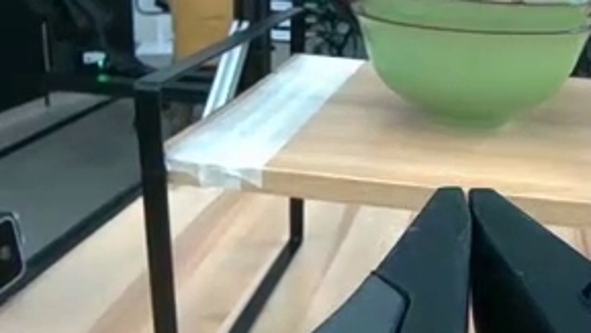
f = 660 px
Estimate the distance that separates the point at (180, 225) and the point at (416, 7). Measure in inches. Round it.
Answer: about 13 inches
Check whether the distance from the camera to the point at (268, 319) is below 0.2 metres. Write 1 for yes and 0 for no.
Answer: 0
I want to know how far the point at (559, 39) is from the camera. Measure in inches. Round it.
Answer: about 11 inches
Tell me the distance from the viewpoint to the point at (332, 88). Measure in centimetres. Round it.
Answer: about 38 centimetres
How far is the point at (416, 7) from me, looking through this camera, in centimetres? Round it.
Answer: about 27 centimetres
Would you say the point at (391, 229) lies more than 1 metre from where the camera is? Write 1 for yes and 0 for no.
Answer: 0
